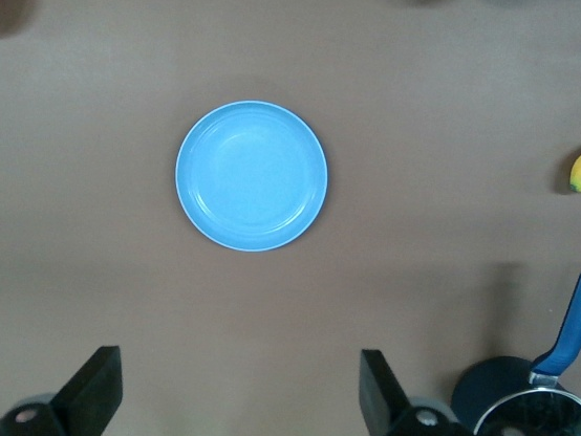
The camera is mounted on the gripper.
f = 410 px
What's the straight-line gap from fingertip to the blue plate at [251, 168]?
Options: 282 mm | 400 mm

400 mm

